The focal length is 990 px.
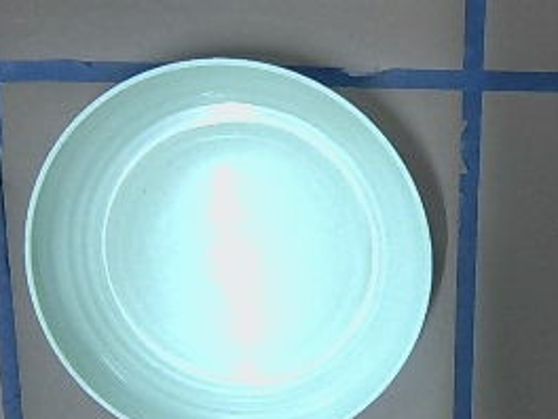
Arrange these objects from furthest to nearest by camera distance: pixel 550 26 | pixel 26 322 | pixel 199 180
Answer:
1. pixel 26 322
2. pixel 199 180
3. pixel 550 26

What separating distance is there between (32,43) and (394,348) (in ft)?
0.756

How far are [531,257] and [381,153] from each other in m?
0.095

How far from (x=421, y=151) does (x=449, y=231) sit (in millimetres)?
43

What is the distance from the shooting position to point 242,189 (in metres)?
0.502

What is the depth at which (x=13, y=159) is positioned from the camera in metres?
0.524

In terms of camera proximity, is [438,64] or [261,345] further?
[261,345]

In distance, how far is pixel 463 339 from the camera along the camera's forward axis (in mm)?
504

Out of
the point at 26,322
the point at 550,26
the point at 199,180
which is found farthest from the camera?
the point at 26,322

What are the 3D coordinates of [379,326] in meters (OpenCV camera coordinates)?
(0.050, 0.059, 0.496)

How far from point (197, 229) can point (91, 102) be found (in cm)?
8.0

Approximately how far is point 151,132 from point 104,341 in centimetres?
11.0

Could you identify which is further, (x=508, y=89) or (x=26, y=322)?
(x=26, y=322)

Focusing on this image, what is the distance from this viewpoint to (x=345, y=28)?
0.484 meters

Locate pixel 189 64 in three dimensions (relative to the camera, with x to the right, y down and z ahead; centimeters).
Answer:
(-4.0, -6.7, 47.3)

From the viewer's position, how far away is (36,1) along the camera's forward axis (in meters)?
0.507

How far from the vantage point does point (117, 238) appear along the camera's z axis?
1.691 feet

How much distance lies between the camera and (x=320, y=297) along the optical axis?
1.655ft

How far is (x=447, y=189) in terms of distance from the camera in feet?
1.609

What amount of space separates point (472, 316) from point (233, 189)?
137mm

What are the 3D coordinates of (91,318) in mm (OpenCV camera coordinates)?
(-93, 55, 520)

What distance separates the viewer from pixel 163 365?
52.4 cm

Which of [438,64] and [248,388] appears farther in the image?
[248,388]
